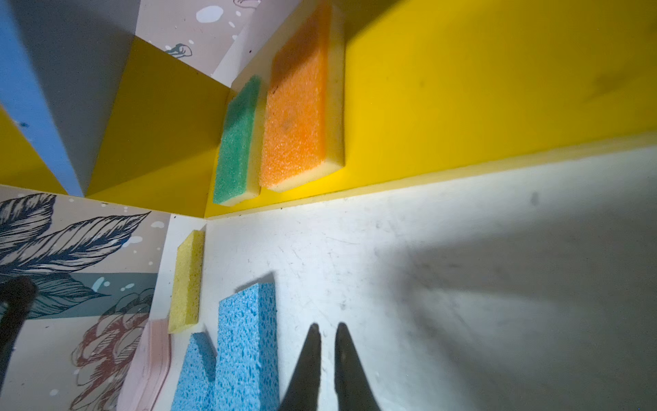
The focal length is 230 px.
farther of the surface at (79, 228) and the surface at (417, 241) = surface at (79, 228)
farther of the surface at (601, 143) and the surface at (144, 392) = surface at (144, 392)
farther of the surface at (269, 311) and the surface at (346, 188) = surface at (269, 311)
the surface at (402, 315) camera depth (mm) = 112
